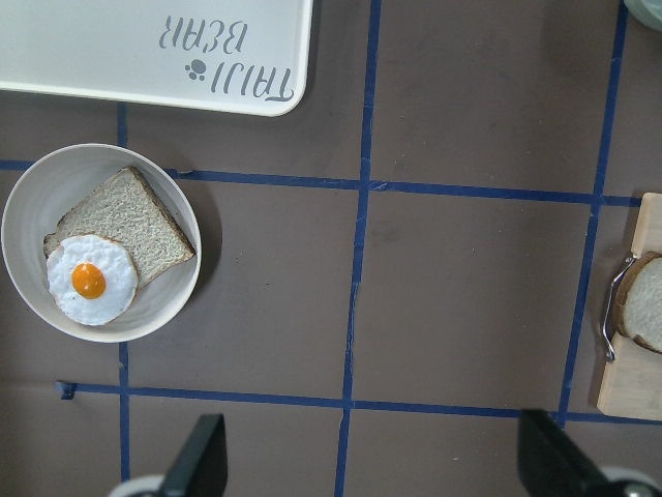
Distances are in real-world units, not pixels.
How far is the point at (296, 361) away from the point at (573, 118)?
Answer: About 14.9 in.
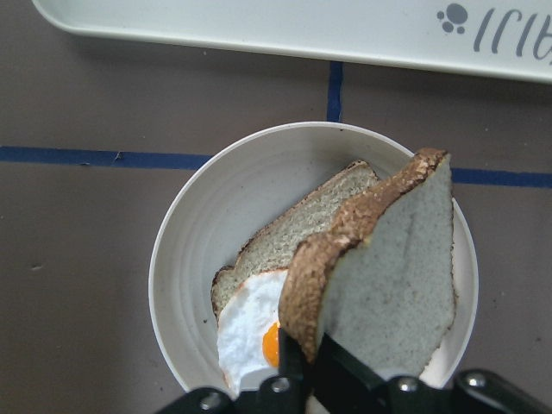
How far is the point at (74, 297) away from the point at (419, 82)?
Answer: About 10.5 in.
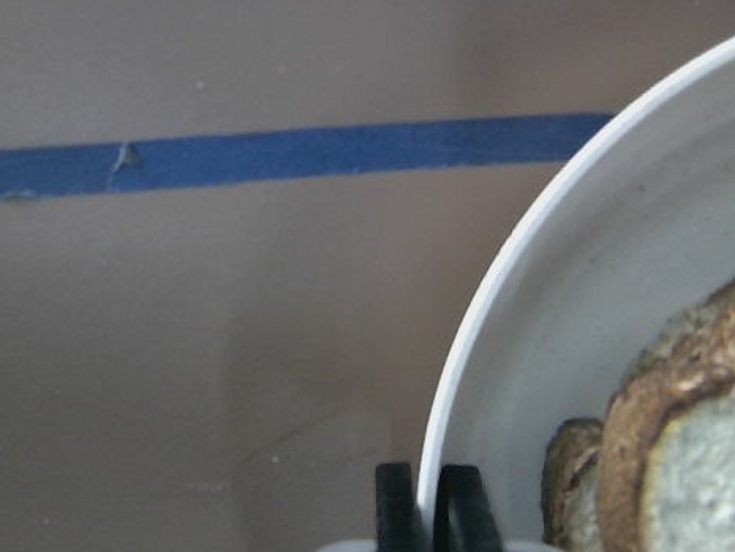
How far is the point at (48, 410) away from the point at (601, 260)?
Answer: About 5.1 in.
